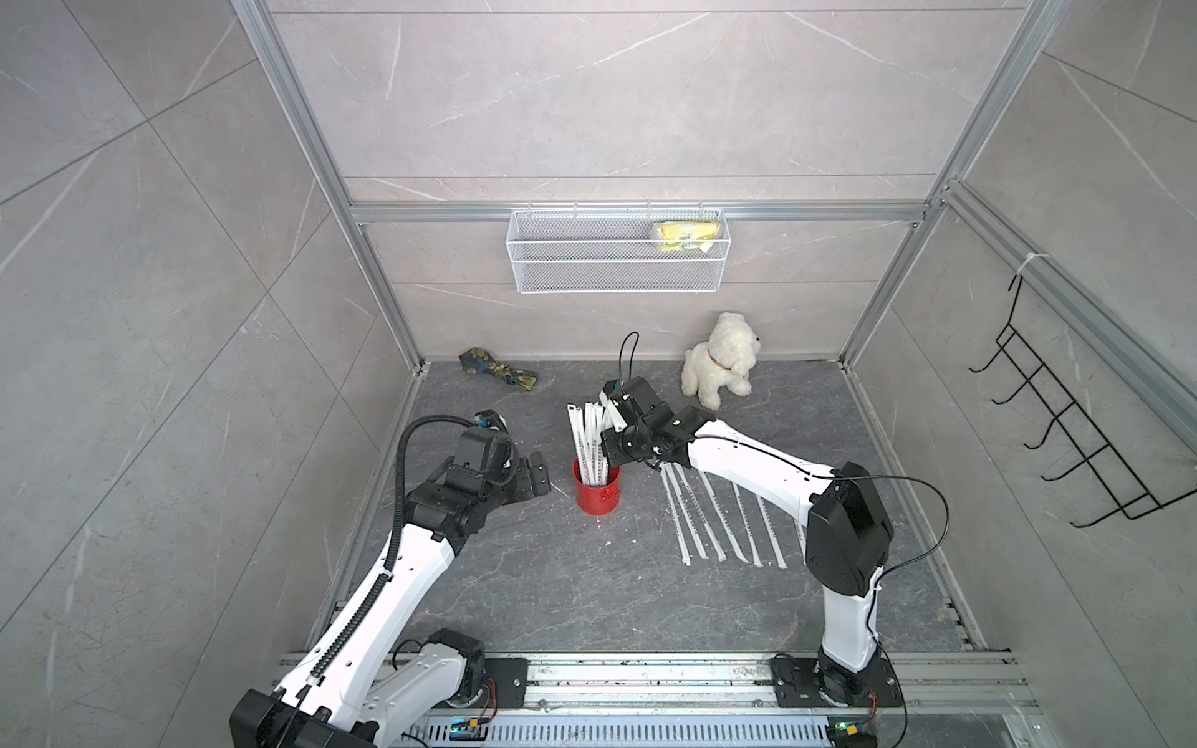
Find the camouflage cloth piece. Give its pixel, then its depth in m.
(478, 359), 1.179 m
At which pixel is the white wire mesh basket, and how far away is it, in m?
(649, 245), 0.918 m
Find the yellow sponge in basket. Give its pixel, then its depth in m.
(674, 238), 0.867 m
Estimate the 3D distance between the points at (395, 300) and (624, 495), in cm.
72.9
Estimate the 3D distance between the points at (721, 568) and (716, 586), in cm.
3.8
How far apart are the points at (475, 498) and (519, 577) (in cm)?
39.4
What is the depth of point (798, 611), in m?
0.83
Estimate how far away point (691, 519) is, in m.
0.94
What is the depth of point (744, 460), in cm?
56.8
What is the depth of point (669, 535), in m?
0.92
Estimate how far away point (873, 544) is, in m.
0.51
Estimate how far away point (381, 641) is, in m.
0.44
